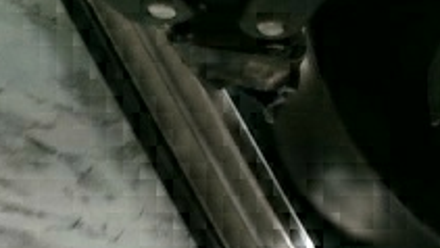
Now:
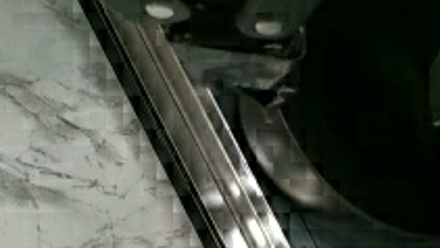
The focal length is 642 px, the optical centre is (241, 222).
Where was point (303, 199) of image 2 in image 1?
[357, 232]
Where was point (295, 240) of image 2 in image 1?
out of view
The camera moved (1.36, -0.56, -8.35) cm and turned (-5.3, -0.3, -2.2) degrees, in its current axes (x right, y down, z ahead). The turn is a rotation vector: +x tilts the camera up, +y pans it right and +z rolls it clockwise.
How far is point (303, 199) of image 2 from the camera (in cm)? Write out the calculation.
Match in image 1: (357, 232)
Lens distortion: small
Without the rotation = (357, 232) rotated by (5.3, 0.3, 2.2) degrees = (361, 177)
Parallax in x = 361 - 303 = 58 px
Pixels from centre = 361 - 241 = 120 px
Depth = (focal length * move right - pixels from centre * move ahead) / parallax = (642 * 1.36 - 120 * (-8.35)) / 58 = (873.12 - (-1002)) / 58 = 1875.12 / 58 = 32.3 cm
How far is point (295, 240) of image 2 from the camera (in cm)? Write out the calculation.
Match in image 1: out of view, so can't triangulate
Depth by eye ~ 34.9 cm
